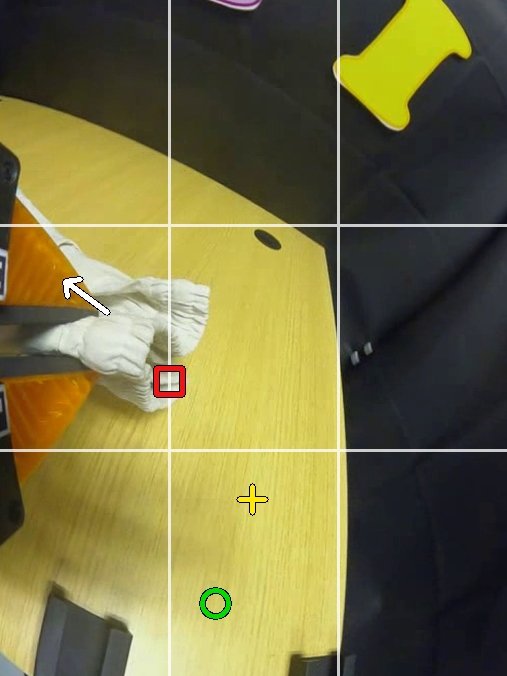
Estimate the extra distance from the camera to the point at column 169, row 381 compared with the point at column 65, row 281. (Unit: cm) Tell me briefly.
Looks like 10 centimeters.
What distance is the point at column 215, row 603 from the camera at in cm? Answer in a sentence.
It's about 15 centimeters away.
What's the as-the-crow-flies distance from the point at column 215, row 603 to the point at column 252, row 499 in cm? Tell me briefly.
Roughly 8 centimeters in a straight line.
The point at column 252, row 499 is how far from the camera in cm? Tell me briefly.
21 centimeters, roughly.
